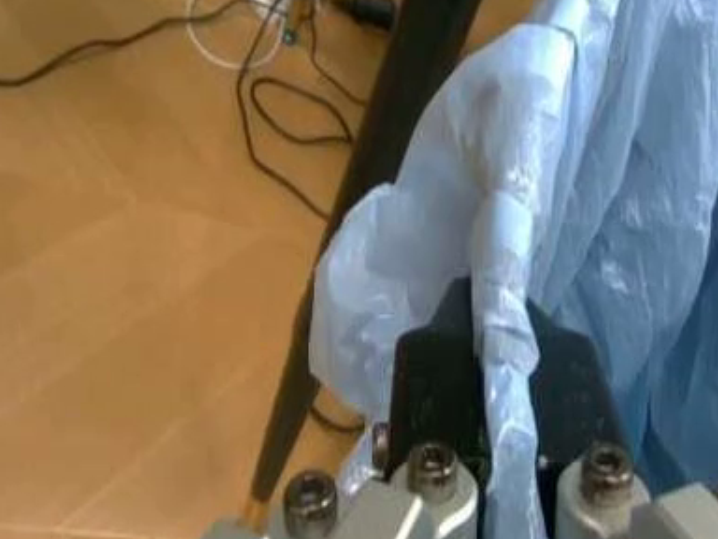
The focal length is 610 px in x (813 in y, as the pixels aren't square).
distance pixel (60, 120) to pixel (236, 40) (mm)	344
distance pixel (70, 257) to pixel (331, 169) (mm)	442
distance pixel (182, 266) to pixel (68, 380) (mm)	203
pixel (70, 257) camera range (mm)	938
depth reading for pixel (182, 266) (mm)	976
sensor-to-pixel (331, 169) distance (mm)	1147
